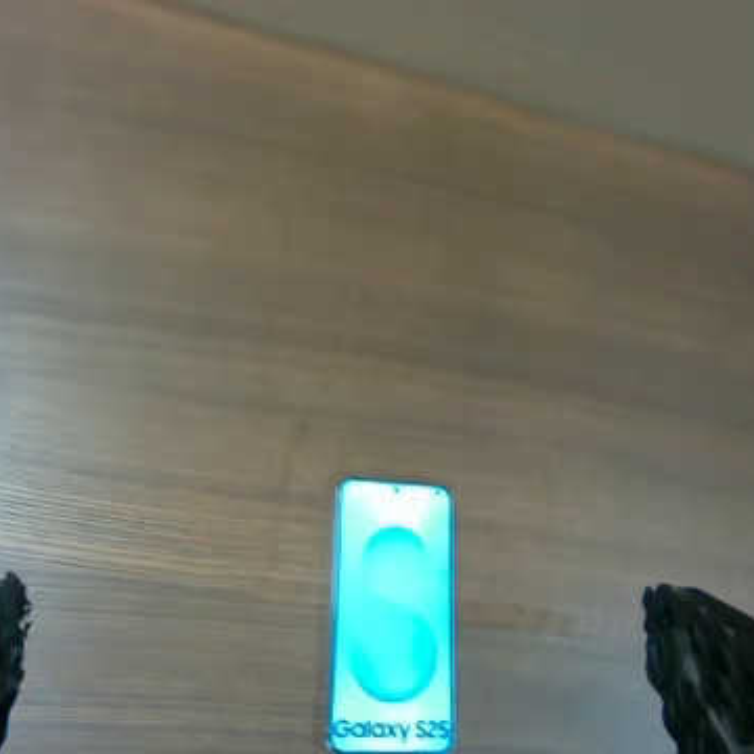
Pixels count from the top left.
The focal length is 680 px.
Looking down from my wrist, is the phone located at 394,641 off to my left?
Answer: No
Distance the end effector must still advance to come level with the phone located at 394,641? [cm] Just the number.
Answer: 20.2
